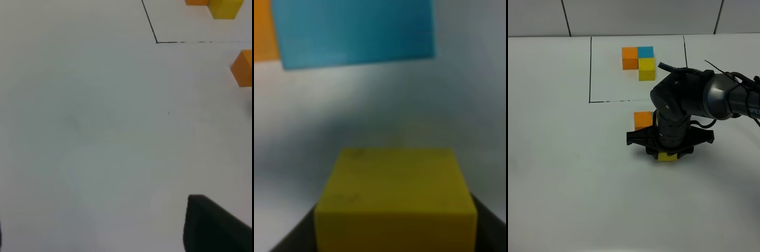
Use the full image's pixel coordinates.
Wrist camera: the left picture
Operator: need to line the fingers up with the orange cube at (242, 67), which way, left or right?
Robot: Right
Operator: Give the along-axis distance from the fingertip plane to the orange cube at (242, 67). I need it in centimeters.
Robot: 36.0 cm
